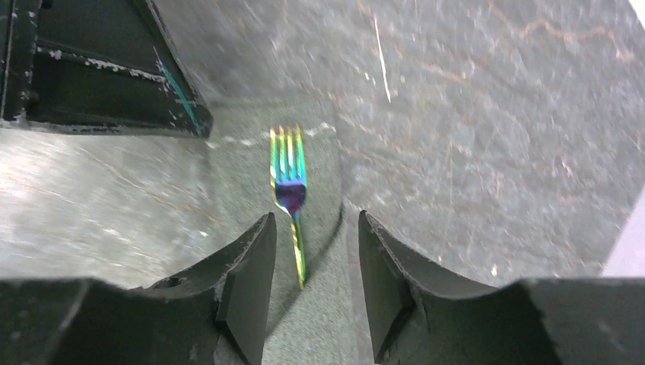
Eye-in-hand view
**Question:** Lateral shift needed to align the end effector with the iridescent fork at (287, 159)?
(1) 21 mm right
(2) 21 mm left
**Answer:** 2

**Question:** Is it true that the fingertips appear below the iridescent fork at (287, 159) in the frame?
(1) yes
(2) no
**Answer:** 1

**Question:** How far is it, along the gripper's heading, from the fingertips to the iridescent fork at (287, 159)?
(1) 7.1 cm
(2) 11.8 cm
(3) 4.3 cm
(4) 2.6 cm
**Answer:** 1

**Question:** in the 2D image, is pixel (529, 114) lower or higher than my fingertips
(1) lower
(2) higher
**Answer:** 2

